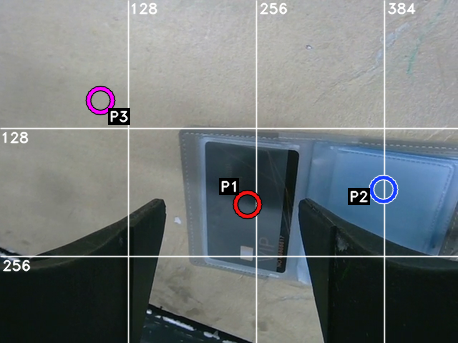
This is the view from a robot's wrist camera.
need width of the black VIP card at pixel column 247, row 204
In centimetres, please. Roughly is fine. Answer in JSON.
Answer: {"result_cm": 5}
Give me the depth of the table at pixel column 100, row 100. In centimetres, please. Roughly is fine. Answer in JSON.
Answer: {"result_cm": 18}
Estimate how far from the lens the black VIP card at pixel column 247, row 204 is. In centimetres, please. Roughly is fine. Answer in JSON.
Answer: {"result_cm": 17}
